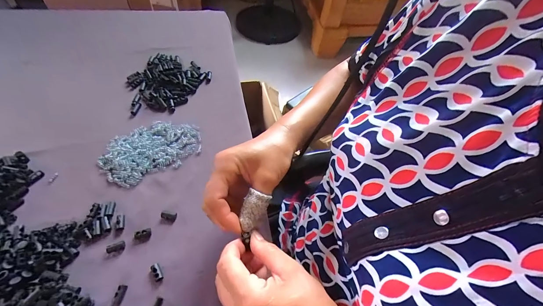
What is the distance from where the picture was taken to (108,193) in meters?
0.336

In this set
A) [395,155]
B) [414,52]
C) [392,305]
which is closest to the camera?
[392,305]

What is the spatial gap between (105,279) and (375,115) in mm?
338

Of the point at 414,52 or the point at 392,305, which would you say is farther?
the point at 414,52

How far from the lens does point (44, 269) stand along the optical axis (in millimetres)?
268

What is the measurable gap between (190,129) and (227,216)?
0.214 meters

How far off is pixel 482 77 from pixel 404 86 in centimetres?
5.9

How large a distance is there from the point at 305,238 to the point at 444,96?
0.209m

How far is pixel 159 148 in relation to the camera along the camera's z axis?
15.06 inches

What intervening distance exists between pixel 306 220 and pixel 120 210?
236 millimetres

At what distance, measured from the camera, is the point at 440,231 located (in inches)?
6.84

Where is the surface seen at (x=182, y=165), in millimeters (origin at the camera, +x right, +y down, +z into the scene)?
(-133, 18, 374)

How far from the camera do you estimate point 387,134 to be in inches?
8.64

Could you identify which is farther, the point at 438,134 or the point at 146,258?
the point at 146,258

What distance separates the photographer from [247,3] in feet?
6.235

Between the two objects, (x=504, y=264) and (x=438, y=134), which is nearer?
(x=504, y=264)

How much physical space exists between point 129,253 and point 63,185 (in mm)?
141

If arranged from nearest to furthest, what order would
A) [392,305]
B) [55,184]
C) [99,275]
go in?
[392,305] → [99,275] → [55,184]

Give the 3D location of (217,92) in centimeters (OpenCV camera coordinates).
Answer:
(-10.5, -11.6, 49.0)

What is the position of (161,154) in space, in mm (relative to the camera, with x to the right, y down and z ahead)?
(-164, 3, 376)

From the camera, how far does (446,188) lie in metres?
0.178

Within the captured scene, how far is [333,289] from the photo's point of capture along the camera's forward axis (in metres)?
0.256

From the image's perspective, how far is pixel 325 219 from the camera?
0.979ft
